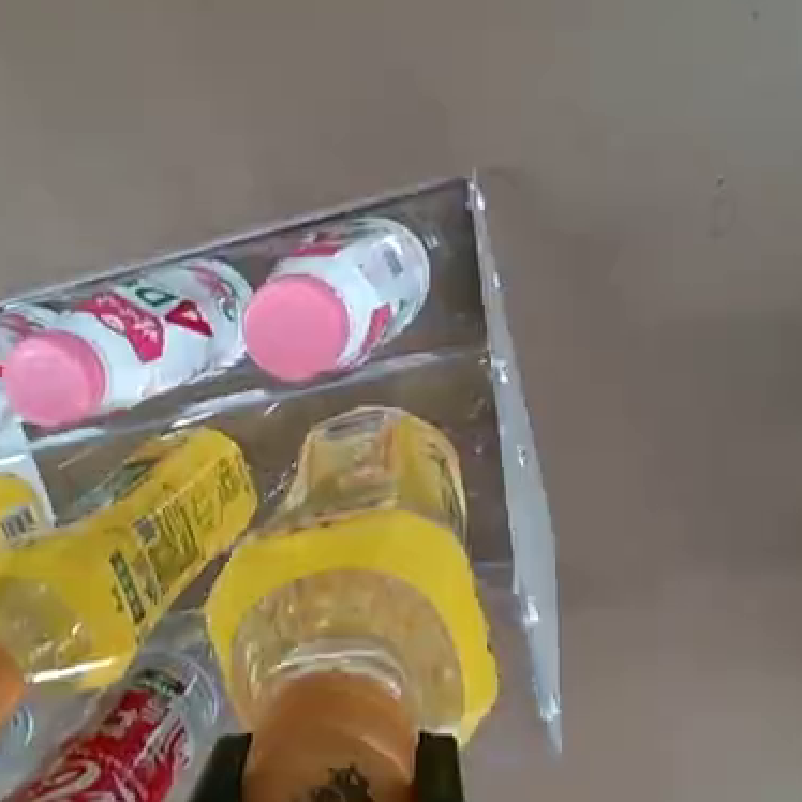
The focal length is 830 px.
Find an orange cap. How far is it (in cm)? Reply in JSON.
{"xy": [329, 766], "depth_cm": 12.9}
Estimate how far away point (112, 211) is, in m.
0.517
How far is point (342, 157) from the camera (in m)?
0.483
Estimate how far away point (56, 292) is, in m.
0.535
